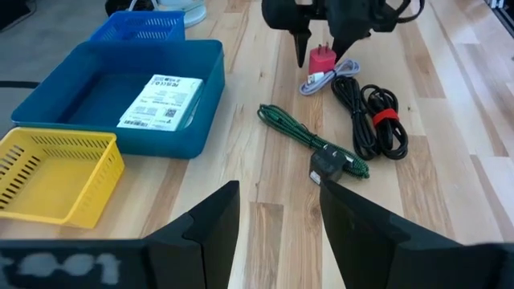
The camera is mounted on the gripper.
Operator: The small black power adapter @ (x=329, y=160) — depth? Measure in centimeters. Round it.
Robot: around 28 cm
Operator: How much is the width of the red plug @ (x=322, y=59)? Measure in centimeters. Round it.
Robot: around 4 cm
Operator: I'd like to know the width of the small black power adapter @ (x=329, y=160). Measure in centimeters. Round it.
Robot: around 4 cm
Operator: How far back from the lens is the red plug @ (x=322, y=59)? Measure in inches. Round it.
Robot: around 16 in
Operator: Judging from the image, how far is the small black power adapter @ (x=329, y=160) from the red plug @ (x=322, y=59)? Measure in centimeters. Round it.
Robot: around 19 cm
